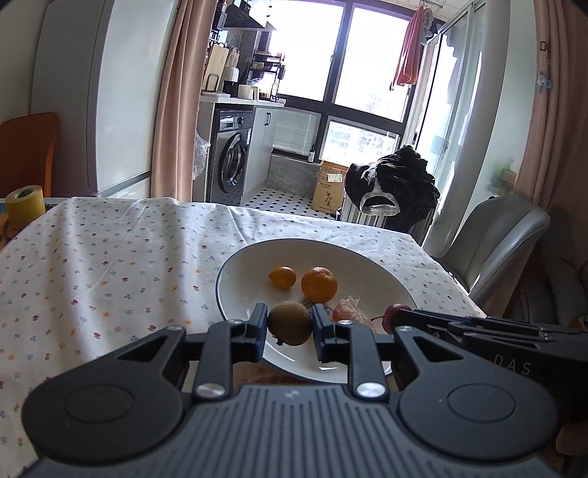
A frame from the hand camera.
Consider two claims. First: the orange at (319, 286) is farther from the lens than the brown fruit at (289, 319). Second: the brown fruit at (289, 319) is farther from the lens than the orange at (319, 286). Which one is wrong, the second claim or the first claim?
the second claim
A robot must reject the incorrect claim about distance to the camera. Which does it reject: the orange at (319, 286) is nearer or the brown fruit at (289, 319) is nearer?
the orange is nearer
